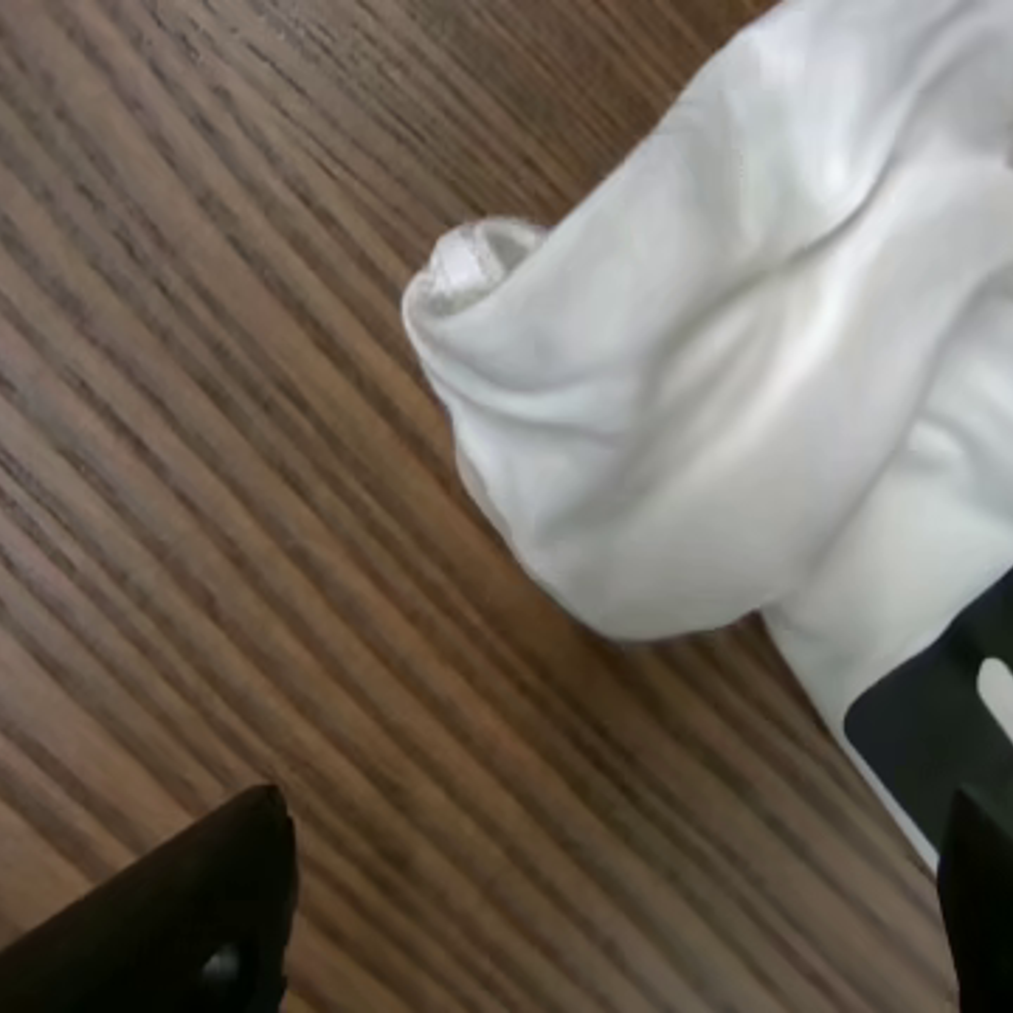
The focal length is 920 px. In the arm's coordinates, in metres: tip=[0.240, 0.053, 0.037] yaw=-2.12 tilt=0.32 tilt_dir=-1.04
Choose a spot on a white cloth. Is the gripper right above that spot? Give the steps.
White cloth: at (952, 187)
Going straight down, the gripper lands at: (570, 665)
Offset right in the image ≈ 0.046 m
Offset up in the image ≈ 0.071 m
Image right, in the arm's axes = (cos(yaw), sin(yaw)) = (cos(-2.12), sin(-2.12)) = (-0.522, -0.853)
Image up, in the arm's axes = (-sin(yaw), cos(yaw)) = (0.853, -0.522)
Move = offset right * image right + offset up * image up = 0.046 * (-0.522, -0.853) + 0.071 * (0.853, -0.522) = (0.037, -0.076) m
New position = tip + move = (0.240, 0.053) + (0.037, -0.076) = (0.277, -0.023) m
Distance to move = sqrt(0.037^2 + (-0.076)^2) = 0.085 m
Lined up (within 0.02 m)? 0.085 >= 0.02, so no
